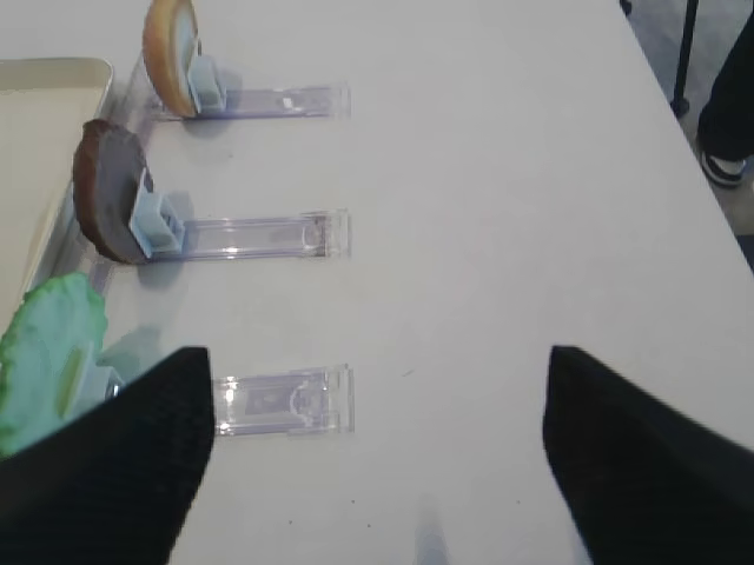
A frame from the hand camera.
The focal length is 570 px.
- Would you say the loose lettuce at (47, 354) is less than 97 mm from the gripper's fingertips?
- no
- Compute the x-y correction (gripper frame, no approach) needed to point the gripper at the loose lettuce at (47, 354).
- 156 mm to the left; 73 mm down
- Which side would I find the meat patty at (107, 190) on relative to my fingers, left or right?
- left
